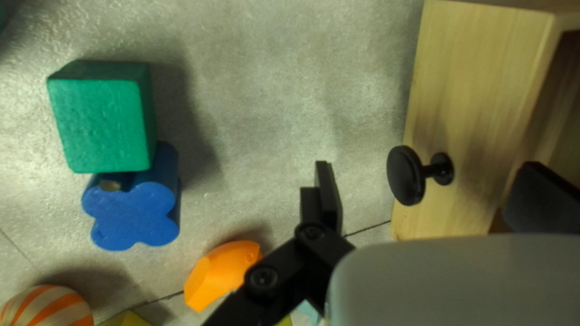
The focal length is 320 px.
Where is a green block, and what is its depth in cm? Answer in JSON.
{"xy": [99, 90], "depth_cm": 12.1}
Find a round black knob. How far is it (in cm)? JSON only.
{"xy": [407, 173], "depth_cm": 15.5}
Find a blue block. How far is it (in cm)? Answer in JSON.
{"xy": [131, 199], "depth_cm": 13.8}
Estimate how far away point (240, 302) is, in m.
0.092
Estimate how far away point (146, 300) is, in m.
0.223
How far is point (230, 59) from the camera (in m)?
0.158
